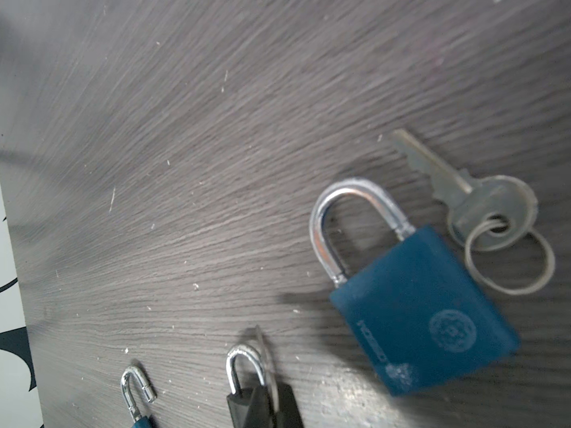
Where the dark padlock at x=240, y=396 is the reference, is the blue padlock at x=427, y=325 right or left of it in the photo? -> right
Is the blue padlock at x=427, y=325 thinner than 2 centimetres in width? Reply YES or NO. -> NO.
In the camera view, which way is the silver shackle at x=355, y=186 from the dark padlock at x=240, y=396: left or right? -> right
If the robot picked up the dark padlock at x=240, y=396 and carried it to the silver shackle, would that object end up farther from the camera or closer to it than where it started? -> closer
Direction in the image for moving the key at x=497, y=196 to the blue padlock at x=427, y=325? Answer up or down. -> down
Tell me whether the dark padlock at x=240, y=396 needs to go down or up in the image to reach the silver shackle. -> up
